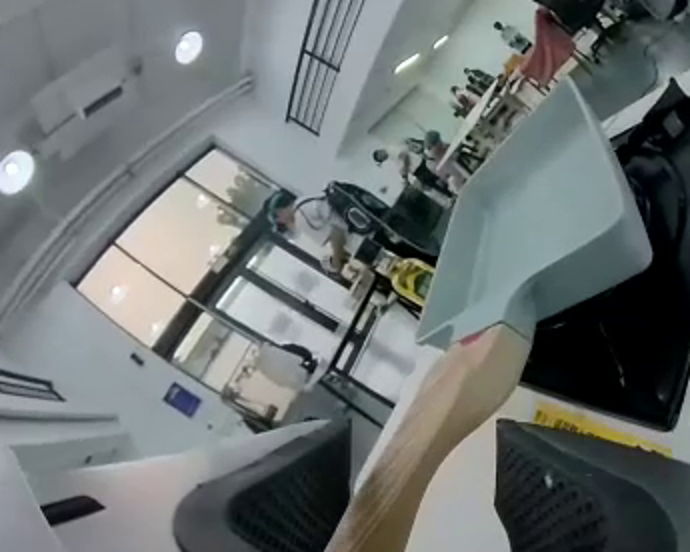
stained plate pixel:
stained plate not found
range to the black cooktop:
0.3 feet
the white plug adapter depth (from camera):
not visible
